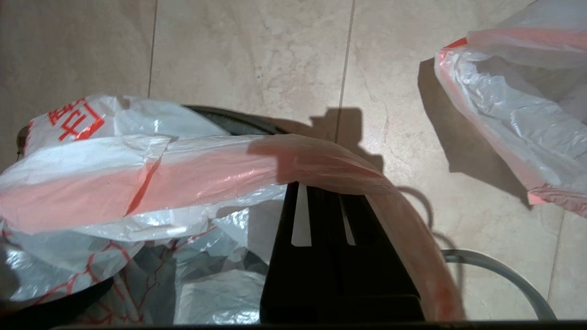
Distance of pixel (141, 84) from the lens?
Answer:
That's 18.8 inches.
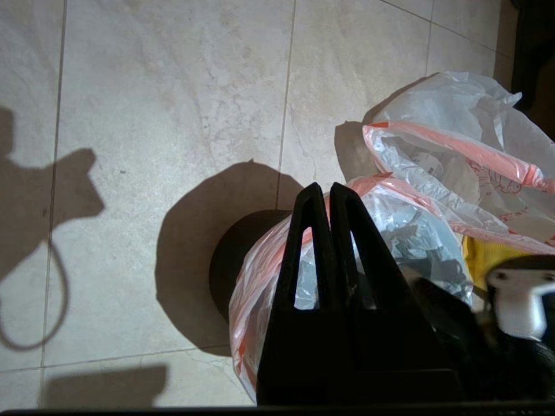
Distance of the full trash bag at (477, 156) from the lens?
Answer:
That's 19.5 inches.
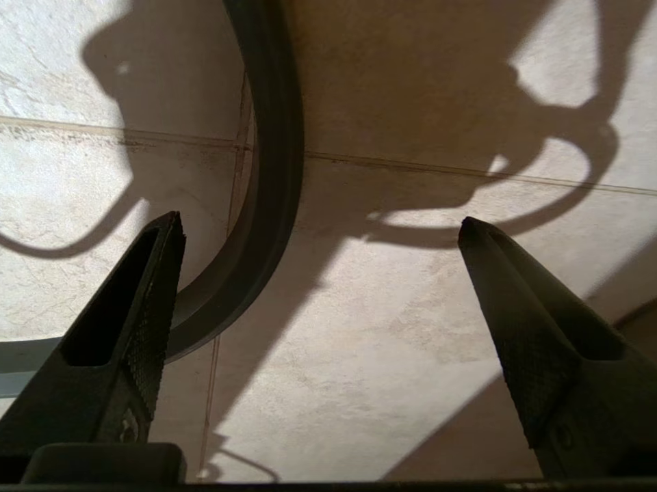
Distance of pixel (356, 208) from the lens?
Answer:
That's 6.1 inches.
